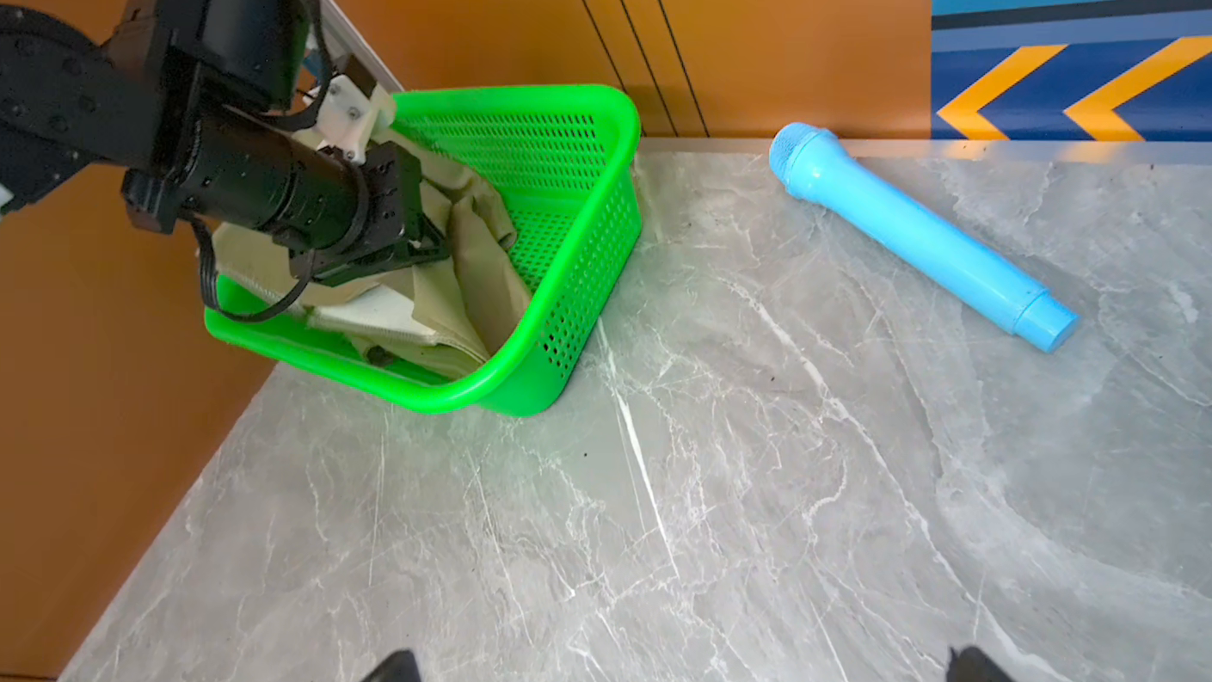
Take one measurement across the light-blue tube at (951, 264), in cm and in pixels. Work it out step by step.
Physical size ≈ 22.8 cm
Opposite edges: (775, 137), (1061, 343)
Apparent size = √((1061 - 775)² + (343 - 137)²) = 352 px
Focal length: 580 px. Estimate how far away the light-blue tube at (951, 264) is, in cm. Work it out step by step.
Distance from the camera = focal length · physical size / apparent size = 580 · 22.8 / 352 = 37.6 cm
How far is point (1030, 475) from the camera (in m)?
0.304
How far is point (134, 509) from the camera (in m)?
0.529
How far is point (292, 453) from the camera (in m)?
0.519
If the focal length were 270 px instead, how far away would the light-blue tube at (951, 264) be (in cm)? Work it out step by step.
Distance from the camera = focal length · physical size / apparent size = 270 · 22.8 / 352 = 17.5 cm
